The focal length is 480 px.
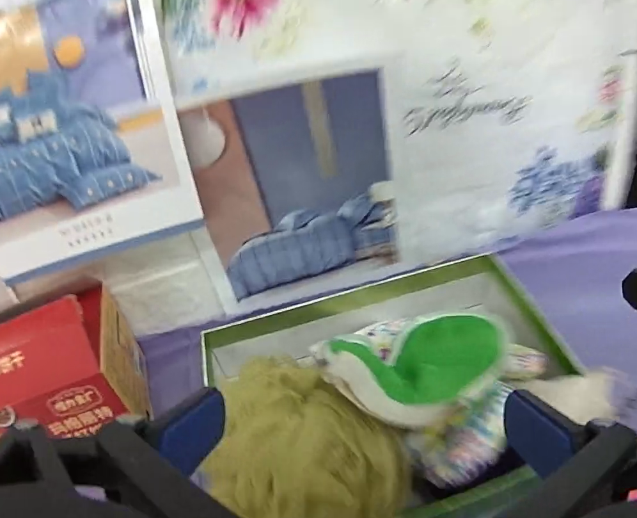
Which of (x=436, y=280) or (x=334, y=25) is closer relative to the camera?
(x=334, y=25)

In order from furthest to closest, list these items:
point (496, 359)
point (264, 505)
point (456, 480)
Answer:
point (496, 359) > point (456, 480) > point (264, 505)

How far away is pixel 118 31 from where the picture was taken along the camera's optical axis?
313mm

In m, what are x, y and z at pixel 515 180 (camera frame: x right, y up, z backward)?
(0.211, 0.086, -0.480)

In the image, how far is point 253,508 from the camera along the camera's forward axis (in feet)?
0.79

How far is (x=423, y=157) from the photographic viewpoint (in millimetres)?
443

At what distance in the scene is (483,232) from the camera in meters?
0.51

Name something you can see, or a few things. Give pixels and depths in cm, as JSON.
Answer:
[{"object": "red carton", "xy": [2, 397], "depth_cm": 31.4}, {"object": "floral cloth", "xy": [455, 436], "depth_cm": 27.6}, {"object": "green-rimmed box", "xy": [353, 294], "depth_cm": 42.6}]

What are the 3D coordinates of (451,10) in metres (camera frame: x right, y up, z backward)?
(0.110, 0.217, -0.361)

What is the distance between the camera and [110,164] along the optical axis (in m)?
0.36

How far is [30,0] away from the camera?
0.28 m

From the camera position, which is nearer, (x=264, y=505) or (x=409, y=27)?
(x=264, y=505)

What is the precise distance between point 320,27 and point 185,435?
1.101ft

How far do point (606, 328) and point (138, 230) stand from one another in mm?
455

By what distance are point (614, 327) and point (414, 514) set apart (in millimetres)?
300

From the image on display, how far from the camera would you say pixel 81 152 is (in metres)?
0.35

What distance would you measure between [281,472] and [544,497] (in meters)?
0.21

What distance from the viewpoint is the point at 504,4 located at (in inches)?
14.41
